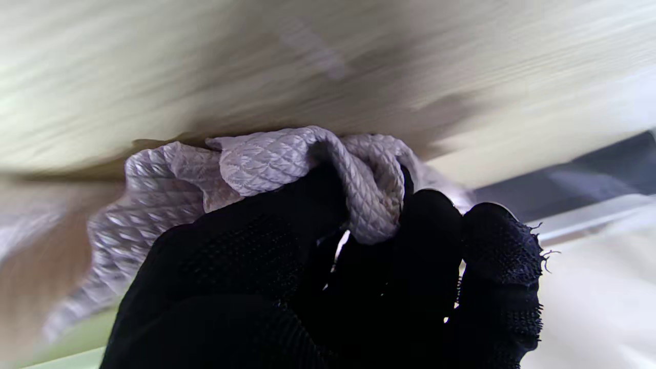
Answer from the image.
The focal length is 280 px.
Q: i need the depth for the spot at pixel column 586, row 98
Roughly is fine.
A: 0.14 metres
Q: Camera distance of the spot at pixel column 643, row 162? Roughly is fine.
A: 0.48 metres
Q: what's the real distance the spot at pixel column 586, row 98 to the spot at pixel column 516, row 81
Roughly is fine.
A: 0.09 metres
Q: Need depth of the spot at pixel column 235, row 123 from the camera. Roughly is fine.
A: 0.07 metres
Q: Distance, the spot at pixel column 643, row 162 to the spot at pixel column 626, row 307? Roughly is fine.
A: 0.25 metres
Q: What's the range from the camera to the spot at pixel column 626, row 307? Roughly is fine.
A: 0.46 metres
